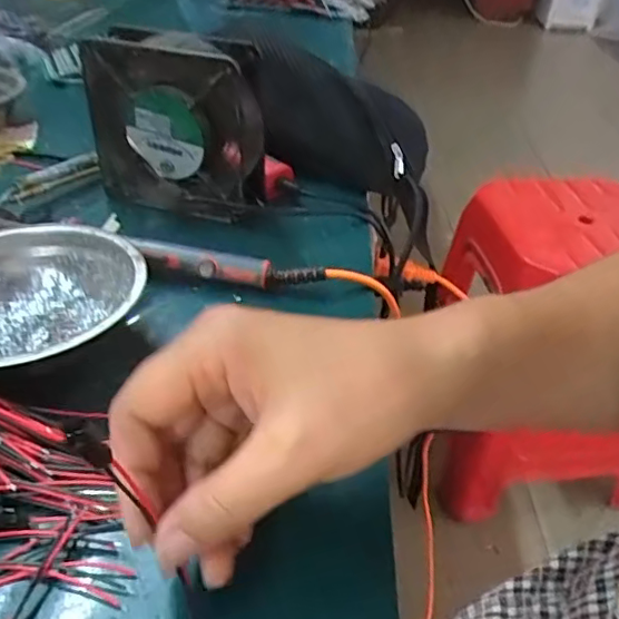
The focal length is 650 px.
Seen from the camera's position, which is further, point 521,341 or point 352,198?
point 352,198

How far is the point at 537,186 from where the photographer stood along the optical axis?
105.4 centimetres

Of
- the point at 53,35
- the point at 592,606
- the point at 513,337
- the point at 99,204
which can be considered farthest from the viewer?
the point at 53,35

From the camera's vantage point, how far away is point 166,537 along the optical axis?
8.44 inches

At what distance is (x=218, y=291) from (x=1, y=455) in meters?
0.164

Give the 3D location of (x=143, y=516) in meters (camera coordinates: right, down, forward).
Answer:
(-0.056, 0.069, 0.216)

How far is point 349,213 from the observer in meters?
0.479

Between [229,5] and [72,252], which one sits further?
[229,5]

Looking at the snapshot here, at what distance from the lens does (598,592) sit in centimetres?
29.4

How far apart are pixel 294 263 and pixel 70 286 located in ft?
0.537

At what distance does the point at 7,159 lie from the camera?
1.783ft

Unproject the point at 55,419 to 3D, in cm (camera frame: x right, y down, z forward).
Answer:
(-11.8, 5.1, 29.9)

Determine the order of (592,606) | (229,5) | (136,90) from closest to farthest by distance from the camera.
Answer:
(592,606)
(136,90)
(229,5)

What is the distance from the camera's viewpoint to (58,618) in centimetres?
24.3

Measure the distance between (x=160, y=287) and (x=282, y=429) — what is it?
22.0 cm

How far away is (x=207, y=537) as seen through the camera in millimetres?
215

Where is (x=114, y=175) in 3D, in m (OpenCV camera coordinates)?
(-0.150, -0.103, 0.496)

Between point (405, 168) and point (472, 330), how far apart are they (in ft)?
0.909

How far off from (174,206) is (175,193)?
0.016 meters

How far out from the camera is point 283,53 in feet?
1.590

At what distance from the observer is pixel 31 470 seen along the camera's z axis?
0.277 metres

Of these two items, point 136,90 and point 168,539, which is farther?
point 136,90

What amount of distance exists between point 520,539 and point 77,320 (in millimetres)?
921
